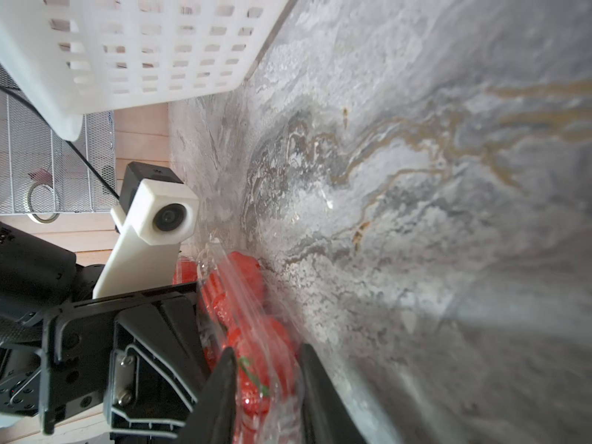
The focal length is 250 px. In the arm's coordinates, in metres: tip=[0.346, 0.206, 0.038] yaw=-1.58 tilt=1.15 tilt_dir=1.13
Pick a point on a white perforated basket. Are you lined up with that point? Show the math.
White perforated basket: at (90, 56)
Where the gripper would land if it went straight down: (283, 356)
Gap right in the picture: about -0.044 m
Gap up in the picture: about 0.112 m
Picture right, in the arm's axes = (cos(yaw), sin(yaw)) = (cos(-1.58), sin(-1.58)) = (-0.009, -1.000)
Picture up, in the arm's axes = (-sin(yaw), cos(yaw)) = (1.000, -0.009)
Move = gap right * picture right + gap up * picture up = -0.044 * (-0.009, -1.000) + 0.112 * (1.000, -0.009) = (0.112, 0.043) m
New position = tip + move = (0.346, 0.206) + (0.112, 0.043) = (0.458, 0.249) m
Length of the move = sqrt(0.112^2 + 0.043^2) = 0.120 m
Lined up (within 0.02 m)? 0.120 >= 0.02, so no
